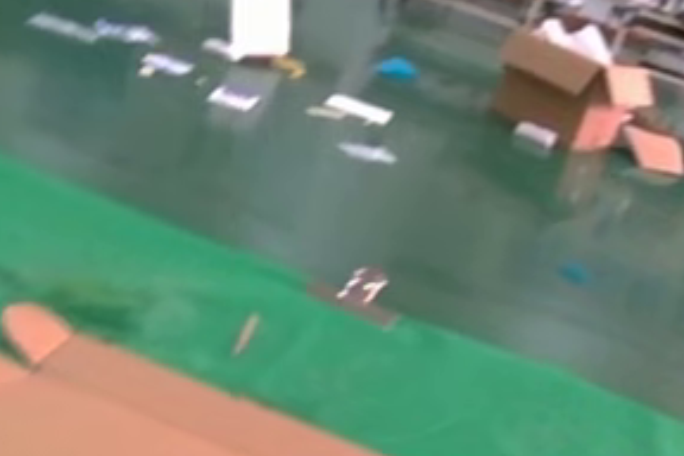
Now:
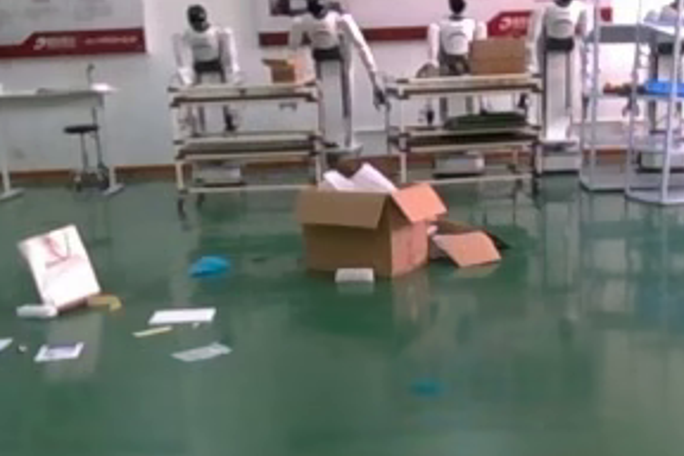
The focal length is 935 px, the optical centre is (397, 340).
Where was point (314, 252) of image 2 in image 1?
[504, 96]
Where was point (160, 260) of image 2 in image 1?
[343, 43]
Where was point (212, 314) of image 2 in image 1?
[387, 119]
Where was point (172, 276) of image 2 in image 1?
[348, 63]
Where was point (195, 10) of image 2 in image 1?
out of view
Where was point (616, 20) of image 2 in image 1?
out of view
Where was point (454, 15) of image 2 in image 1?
out of view
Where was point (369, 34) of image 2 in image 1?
out of view
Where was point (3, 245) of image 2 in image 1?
out of view
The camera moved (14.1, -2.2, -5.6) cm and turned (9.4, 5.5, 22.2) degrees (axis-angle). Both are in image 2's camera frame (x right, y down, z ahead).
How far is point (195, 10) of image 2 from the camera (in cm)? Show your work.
Match in image 1: out of view, so can't triangulate
Depth: about 601.0 cm
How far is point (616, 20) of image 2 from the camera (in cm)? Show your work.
Match in image 1: out of view, so can't triangulate
Depth: about 616.0 cm
